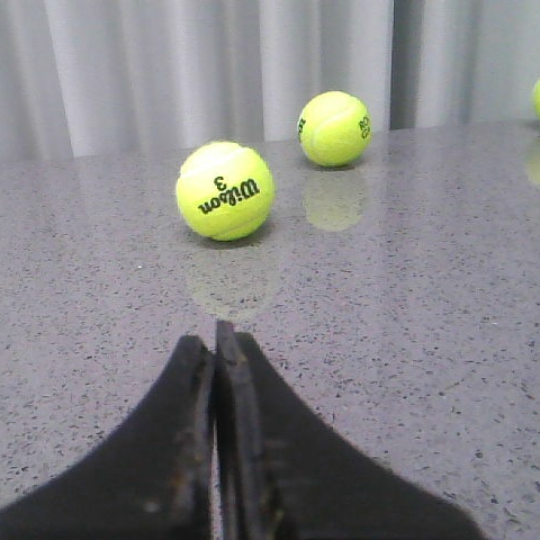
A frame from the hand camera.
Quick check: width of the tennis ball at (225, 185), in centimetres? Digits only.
6.7
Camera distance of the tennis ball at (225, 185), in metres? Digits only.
0.359
